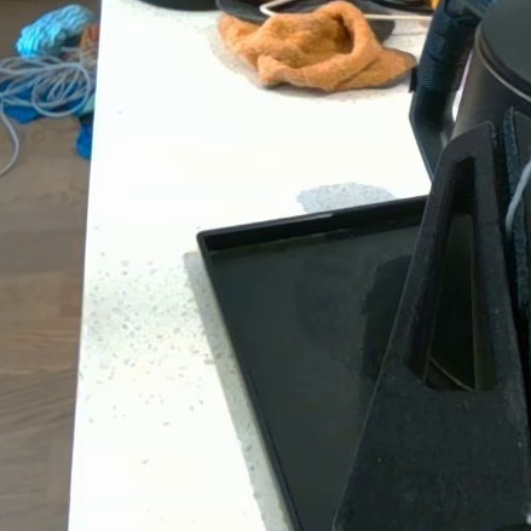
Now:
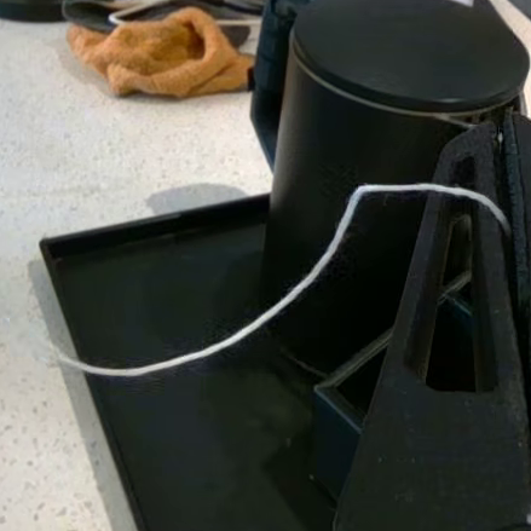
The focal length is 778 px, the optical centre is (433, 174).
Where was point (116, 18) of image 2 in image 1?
[267, 9]
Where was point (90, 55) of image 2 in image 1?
[241, 45]
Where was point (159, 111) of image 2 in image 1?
[306, 105]
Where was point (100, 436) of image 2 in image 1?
[256, 439]
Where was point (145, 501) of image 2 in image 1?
[302, 513]
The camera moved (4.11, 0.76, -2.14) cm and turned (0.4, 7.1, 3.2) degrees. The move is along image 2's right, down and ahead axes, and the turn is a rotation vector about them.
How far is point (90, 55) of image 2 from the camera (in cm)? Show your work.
In image 1: (241, 45)
Lens distortion: small
Without the rotation = (241, 45) rotated by (-0.4, -7.1, -3.2) degrees = (128, 60)
Disparity in x = 128 - 90 = 38 px
Pixels from centre = 128 - 433 = -305 px
Depth = (focal length × move right - pixels from centre × move ahead) / disparity = (778 × 4.11 - (-305) × (-2.14)) / 38 = (3197.58 - 652.7) / 38 = 2544.88 / 38 = 67.0 cm
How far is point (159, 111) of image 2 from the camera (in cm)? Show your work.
In image 1: (306, 105)
Lens distortion: small
Without the rotation = (306, 105) rotated by (-0.4, -7.1, -3.2) degrees = (201, 119)
Disparity in x = 201 - 159 = 42 px
Pixels from centre = 201 - 433 = -232 px
Depth = (focal length × move right - pixels from centre × move ahead) / disparity = (778 × 4.11 - (-232) × (-2.14)) / 42 = (3197.58 - 496.48) / 42 = 2701.1 / 42 = 64.3 cm
